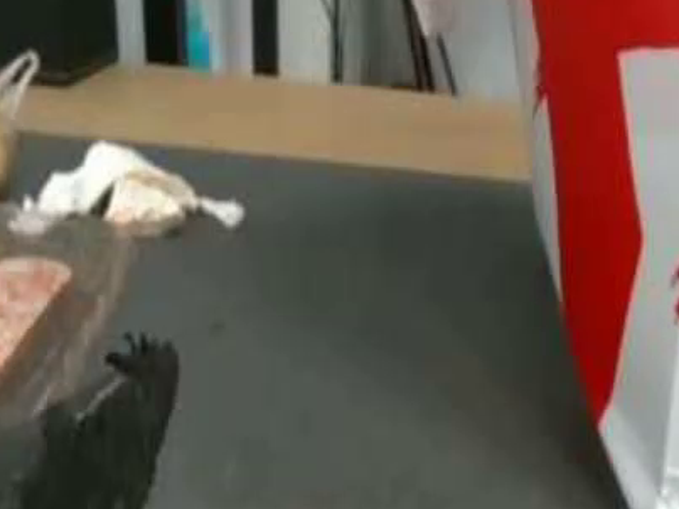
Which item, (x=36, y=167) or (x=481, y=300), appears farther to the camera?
(x=36, y=167)

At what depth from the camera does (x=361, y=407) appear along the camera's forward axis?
1.201ft

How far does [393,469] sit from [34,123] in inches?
18.72

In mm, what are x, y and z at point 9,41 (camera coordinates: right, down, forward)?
(-291, -140, 803)

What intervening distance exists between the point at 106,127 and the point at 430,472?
45.6 cm

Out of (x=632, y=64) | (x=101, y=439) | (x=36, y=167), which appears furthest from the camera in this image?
(x=36, y=167)

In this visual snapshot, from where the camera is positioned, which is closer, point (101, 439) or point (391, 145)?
point (101, 439)

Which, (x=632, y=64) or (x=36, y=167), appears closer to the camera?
(x=632, y=64)

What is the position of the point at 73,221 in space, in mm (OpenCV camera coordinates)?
(-145, -12, 486)

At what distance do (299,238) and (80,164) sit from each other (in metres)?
0.192

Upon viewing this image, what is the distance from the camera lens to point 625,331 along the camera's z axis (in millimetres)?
290

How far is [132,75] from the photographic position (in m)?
0.869

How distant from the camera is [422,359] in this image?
1.315 feet

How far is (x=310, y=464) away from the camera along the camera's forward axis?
1.092 ft

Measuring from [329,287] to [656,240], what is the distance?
8.84 inches

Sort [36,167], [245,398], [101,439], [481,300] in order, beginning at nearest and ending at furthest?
[101,439] → [245,398] → [481,300] → [36,167]

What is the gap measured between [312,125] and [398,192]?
0.529ft

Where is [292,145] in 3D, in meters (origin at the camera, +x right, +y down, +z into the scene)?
(-0.035, -0.064, 0.684)

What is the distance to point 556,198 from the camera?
32.4 centimetres

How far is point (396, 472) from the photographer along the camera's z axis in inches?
12.89

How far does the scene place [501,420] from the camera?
36.0 centimetres

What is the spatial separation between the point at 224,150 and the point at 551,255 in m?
0.369

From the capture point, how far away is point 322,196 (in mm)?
584
